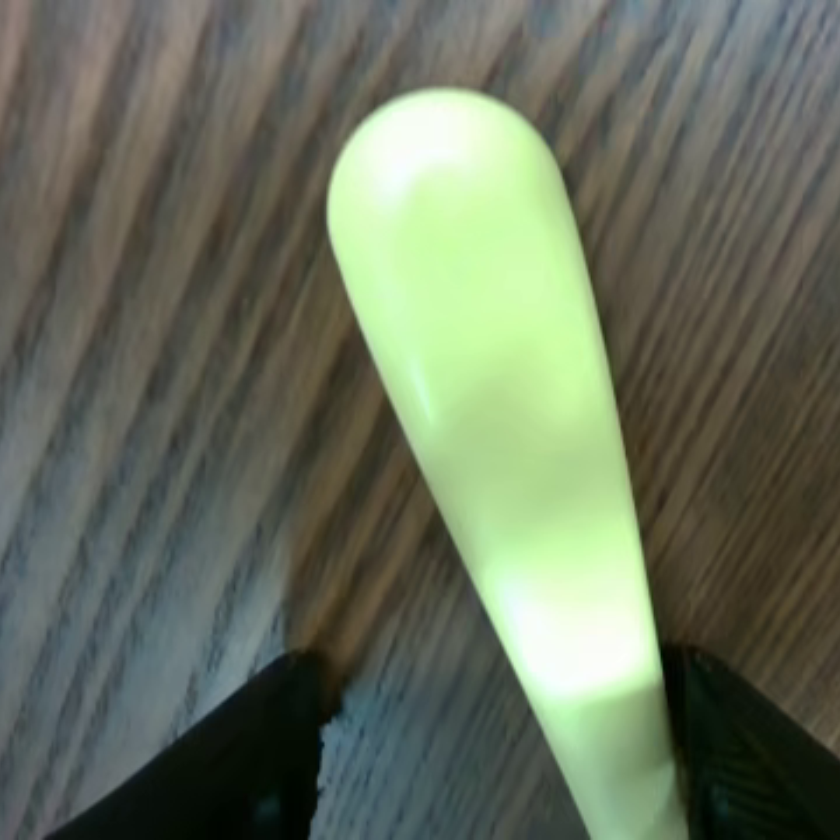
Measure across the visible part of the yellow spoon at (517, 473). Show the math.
Real size ≈ 2.0 cm
Endpoints: (438, 499), (618, 442)
Size in pixels = √((618 − 438)² + (499 − 442)²) = 189 px
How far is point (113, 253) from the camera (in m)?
0.076
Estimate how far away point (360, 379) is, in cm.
8.2
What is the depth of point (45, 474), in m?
0.084
